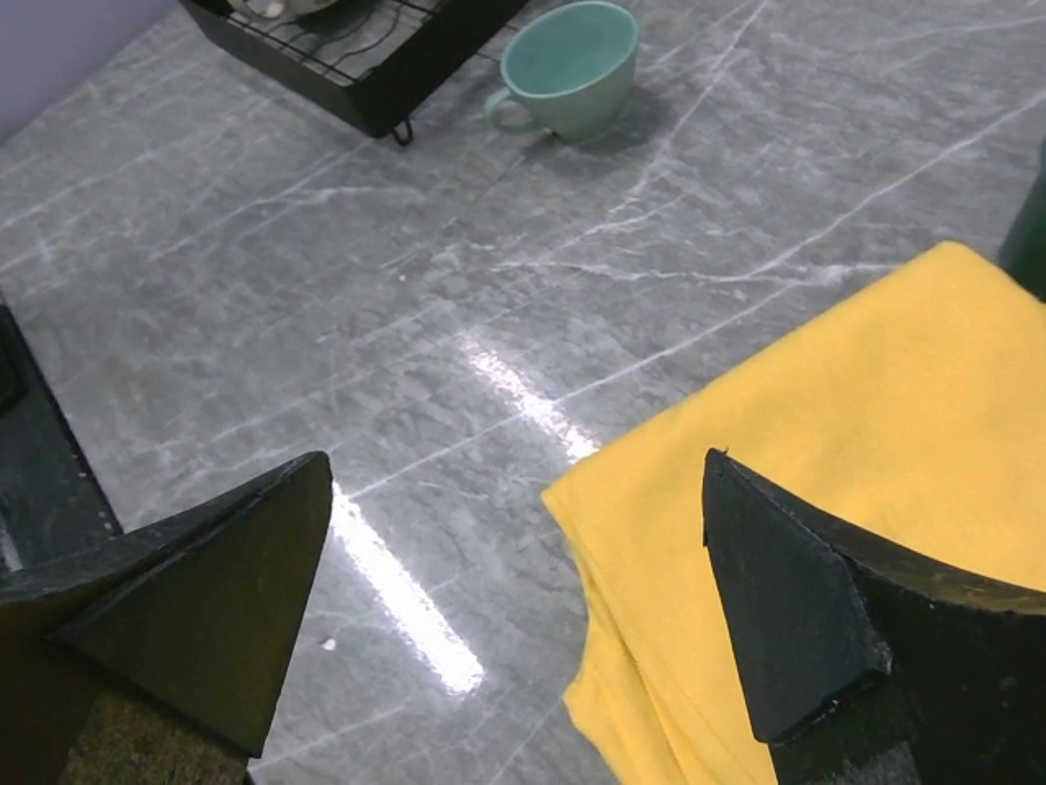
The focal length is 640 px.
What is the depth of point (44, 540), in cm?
44.1
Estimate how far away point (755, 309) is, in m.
0.38
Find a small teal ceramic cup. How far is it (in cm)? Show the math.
Position in the image: (567, 66)
Edge pixels: (504, 58), (633, 78)
Apparent size = sqrt((633 - 504)**2 + (78 - 58)**2) = 131 px
Physical size ~ 9.0 cm
Distance from the camera = focal length * physical size / apparent size = 640 * 9.0 / 131 = 44.0 cm
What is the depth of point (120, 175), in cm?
60.2
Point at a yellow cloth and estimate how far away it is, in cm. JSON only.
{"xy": [894, 412], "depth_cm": 30.7}
